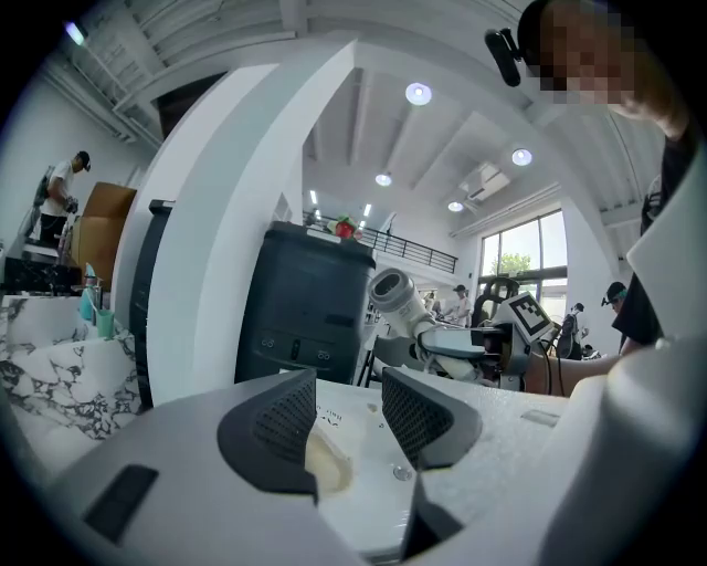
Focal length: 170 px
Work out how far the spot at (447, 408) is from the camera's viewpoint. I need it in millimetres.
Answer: Approx. 49 mm.
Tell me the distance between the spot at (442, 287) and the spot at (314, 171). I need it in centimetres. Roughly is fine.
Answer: Approx. 678 cm.
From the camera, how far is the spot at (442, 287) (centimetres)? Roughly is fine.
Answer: Approx. 637 cm.
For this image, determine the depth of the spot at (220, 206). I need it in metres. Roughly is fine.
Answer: Approx. 0.33 m.
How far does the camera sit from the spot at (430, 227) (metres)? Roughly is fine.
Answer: Approx. 6.32 m.
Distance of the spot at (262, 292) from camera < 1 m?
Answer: Yes.
